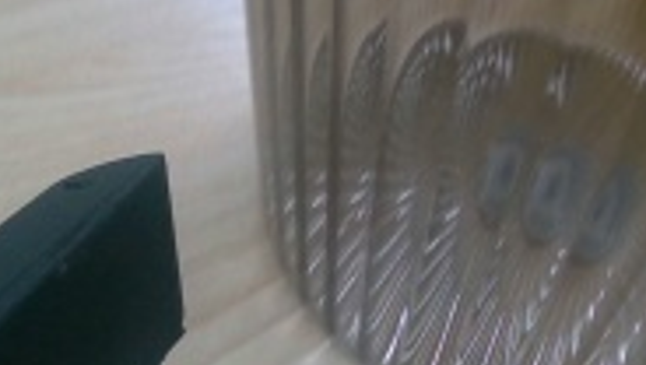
range to the spot at x=542, y=170 (m) ... 0.122
farther one between the spot at x=489, y=363 and the spot at x=567, y=68 ... spot at x=489, y=363
Euclidean distance the spot at x=591, y=180 to the spot at x=489, y=363 (m) ... 0.057
the spot at x=96, y=286 vs the spot at x=89, y=110 closest ... spot at x=96, y=286
the spot at x=591, y=180 observed depth (m) ... 0.119
viewer distance to the spot at x=212, y=257 (m) ... 0.206
